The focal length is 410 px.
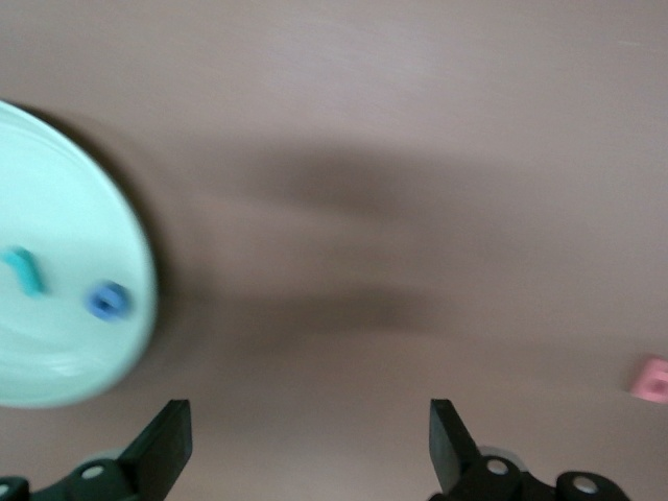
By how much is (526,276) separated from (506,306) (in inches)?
0.93

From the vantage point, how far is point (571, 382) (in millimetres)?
283

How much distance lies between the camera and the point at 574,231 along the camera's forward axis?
0.25m

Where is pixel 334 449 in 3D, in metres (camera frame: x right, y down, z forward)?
(-0.002, 0.149, 0.309)

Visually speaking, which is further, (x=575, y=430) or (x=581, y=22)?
(x=575, y=430)

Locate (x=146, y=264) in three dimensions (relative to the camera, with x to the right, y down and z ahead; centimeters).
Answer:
(-12.0, 0.6, 25.3)

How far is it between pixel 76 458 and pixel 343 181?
308 mm

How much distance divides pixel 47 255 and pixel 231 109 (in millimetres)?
153

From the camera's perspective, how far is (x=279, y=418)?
11.83 inches

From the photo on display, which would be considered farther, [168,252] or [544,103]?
[168,252]

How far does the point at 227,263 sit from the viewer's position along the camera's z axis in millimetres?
260

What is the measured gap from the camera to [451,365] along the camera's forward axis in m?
0.28

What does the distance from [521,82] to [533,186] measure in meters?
0.06

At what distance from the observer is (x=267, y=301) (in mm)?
268

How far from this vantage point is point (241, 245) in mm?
256

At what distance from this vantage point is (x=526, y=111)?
22.4 cm

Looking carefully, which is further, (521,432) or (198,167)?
(521,432)
